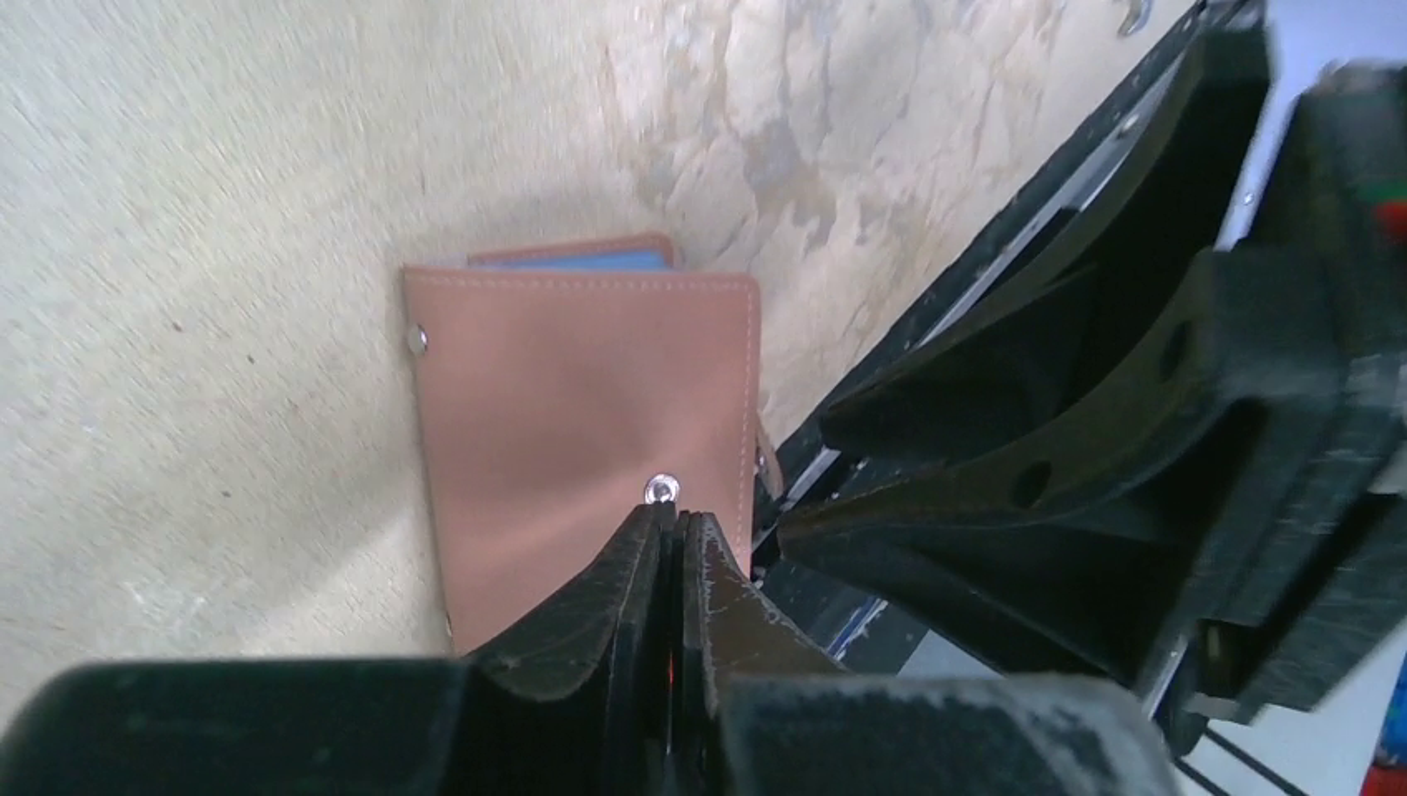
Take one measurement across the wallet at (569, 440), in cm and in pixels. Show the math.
Real size ≈ 7.8 cm
Endpoints: (424, 458), (758, 418)
Apparent size = √((758 - 424)² + (458 - 418)²) = 336 px
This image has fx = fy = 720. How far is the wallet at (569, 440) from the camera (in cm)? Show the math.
Distance = focal length · real size / apparent size = 720 · 7.8 / 336 = 16.7 cm
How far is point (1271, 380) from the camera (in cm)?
7.4
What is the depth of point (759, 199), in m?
0.220
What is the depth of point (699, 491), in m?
0.173
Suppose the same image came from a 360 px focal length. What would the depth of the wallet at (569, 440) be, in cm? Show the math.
Distance = focal length · real size / apparent size = 360 · 7.8 / 336 = 8.4 cm
